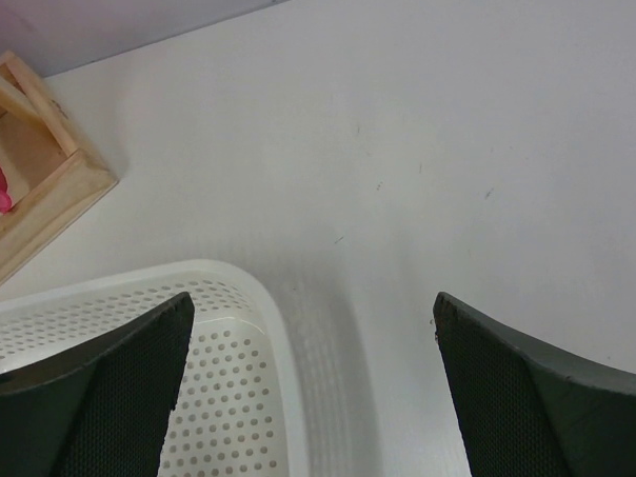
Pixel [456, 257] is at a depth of 34.2cm.
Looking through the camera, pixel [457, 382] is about 12.2cm away.
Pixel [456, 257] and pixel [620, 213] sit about 13.3cm from each other.
